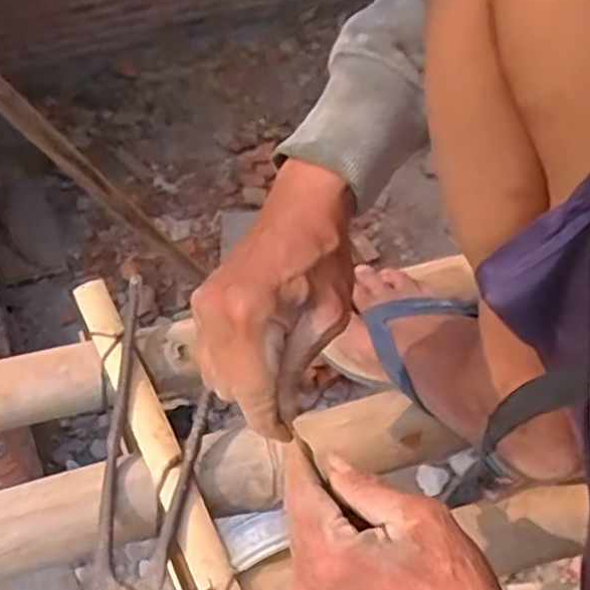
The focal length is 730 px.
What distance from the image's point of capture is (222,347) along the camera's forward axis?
1.330 ft

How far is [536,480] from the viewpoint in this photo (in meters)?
0.635

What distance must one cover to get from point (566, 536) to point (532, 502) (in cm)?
3.6

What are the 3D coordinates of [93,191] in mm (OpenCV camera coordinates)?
(-694, -349, 2493)

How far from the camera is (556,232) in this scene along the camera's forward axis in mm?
359

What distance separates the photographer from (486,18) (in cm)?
32.1

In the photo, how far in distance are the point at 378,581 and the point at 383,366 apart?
323mm

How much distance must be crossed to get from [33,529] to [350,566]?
0.289m

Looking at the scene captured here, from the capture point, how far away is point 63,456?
1070mm

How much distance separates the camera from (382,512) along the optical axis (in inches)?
14.96

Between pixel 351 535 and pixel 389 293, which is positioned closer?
pixel 351 535

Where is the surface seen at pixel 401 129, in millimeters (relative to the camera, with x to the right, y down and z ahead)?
(59, -94, 458)

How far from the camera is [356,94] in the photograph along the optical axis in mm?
444

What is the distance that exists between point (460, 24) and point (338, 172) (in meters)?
0.121

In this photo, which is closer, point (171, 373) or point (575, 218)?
point (575, 218)

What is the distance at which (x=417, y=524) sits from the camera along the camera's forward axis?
1.192ft

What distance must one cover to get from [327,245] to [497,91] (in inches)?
4.67

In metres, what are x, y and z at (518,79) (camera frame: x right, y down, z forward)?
(0.088, -0.084, 0.327)

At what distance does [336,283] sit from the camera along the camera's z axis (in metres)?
0.416

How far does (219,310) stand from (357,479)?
0.120 meters
